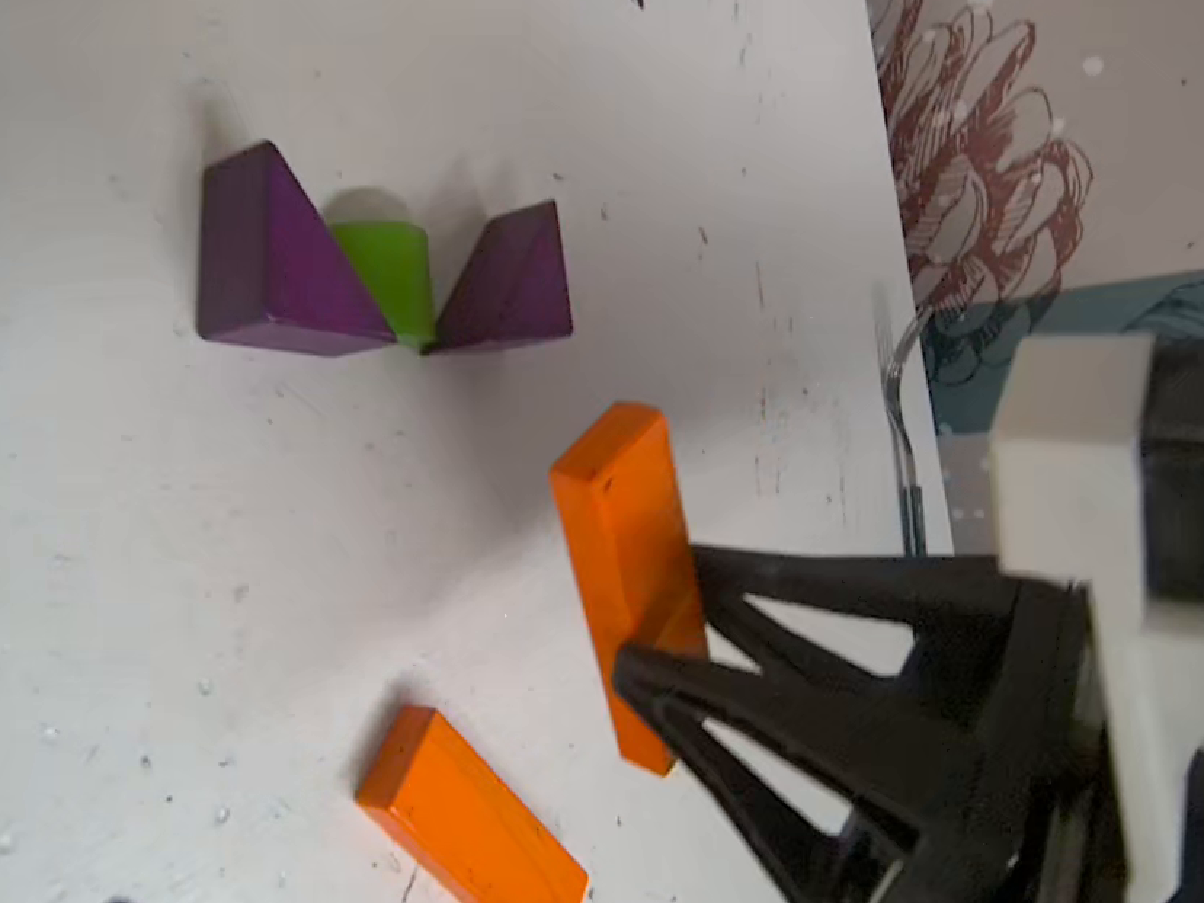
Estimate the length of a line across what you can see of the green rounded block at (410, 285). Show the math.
Actual size ≈ 3.3 cm
Opposite edges: (371, 222), (436, 325)
Size in the image = √((436 - 371)² + (325 - 222)²) = 122 px
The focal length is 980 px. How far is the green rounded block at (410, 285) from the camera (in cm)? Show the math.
Distance from the camera = focal length × actual size / size in the image = 980 × 3.3 / 122 = 26.5 cm
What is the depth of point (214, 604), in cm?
23.7
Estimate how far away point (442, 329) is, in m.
0.30
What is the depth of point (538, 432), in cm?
33.7
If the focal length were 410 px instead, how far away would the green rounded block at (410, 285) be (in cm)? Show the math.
Distance from the camera = focal length × actual size / size in the image = 410 × 3.3 / 122 = 11.1 cm
